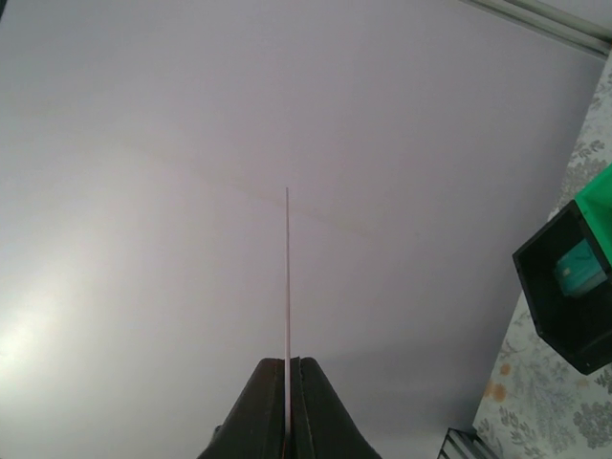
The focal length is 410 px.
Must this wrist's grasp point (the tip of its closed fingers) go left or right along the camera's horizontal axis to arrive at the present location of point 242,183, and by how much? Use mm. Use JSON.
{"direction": "left", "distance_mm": 103}

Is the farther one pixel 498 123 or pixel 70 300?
pixel 498 123

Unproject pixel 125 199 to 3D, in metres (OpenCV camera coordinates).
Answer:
(-0.295, -0.049, 0.656)

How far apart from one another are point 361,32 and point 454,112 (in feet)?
0.681

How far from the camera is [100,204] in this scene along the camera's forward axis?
25.65 inches

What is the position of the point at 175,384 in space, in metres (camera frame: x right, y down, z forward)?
(-0.224, 0.266, 0.688)

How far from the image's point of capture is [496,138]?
72.8 cm

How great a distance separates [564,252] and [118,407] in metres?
0.746

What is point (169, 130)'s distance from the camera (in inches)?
25.87

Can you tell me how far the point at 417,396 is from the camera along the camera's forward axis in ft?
2.441

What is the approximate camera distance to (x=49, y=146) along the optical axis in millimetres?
635

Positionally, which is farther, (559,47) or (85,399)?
(559,47)

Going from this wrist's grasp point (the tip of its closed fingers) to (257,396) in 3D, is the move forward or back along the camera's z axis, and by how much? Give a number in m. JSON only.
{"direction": "back", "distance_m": 0.024}

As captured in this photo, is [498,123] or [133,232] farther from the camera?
[498,123]

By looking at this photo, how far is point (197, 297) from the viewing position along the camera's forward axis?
68.2 centimetres

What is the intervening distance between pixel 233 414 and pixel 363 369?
0.707m

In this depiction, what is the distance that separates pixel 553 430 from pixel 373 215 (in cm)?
39.3

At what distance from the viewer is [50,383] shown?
66.1 centimetres

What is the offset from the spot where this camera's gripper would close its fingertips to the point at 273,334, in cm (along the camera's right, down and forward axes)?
(-5.5, 14.5, 60.8)

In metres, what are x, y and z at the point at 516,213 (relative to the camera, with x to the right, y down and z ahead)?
(0.372, -0.028, 0.742)

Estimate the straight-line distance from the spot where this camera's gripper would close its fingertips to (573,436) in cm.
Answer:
59.0

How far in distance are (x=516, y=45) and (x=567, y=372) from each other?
0.533 m

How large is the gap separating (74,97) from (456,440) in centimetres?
86.7

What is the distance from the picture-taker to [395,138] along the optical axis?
0.706 metres

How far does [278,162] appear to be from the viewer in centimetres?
68.3
